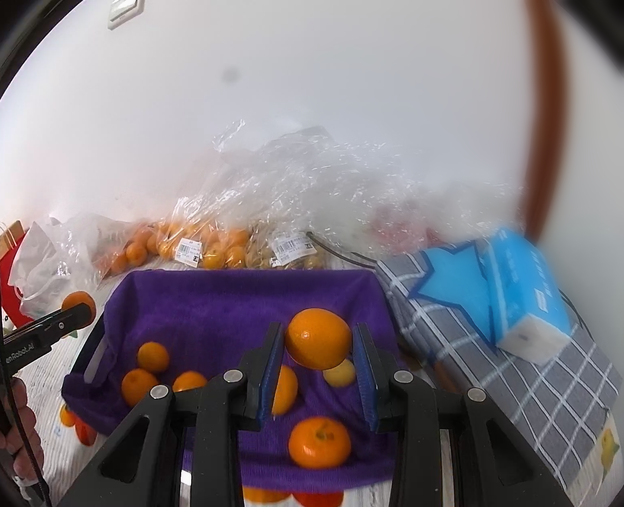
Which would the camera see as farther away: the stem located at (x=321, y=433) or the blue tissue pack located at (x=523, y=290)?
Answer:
The blue tissue pack
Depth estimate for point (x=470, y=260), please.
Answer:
273 millimeters
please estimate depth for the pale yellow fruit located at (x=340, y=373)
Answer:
185 millimeters
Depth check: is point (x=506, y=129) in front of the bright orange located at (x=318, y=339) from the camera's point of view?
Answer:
Nope
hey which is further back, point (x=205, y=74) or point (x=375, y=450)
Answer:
Point (x=205, y=74)
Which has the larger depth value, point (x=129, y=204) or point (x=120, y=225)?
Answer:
Point (x=129, y=204)
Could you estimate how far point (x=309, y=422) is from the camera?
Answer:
141 millimeters
